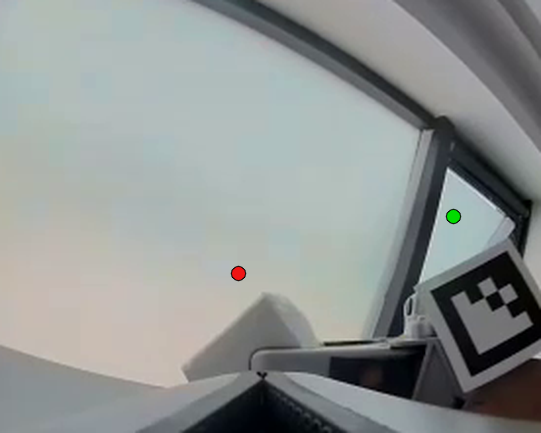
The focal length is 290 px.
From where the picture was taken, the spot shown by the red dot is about 34.2 in away.
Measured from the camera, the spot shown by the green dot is 49.2 in away.
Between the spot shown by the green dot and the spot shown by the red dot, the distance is 40.9 in.
